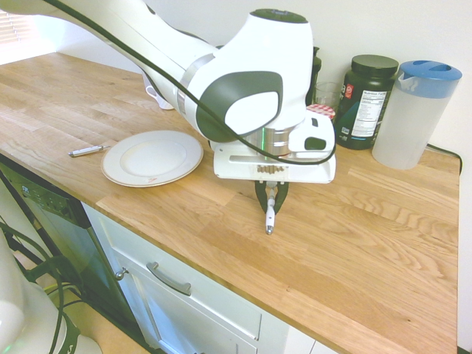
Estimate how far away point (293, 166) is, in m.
0.458
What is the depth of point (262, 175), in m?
0.480
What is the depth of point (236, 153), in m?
0.459
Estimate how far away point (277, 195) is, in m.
0.516
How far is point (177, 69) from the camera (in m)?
0.332
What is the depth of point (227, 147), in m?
0.451
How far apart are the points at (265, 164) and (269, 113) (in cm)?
14.3
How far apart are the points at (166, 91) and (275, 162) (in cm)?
19.7
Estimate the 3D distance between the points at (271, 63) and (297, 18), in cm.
5.2
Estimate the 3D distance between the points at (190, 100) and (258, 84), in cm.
7.3
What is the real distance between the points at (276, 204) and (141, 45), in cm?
33.8
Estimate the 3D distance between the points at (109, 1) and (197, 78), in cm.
11.1
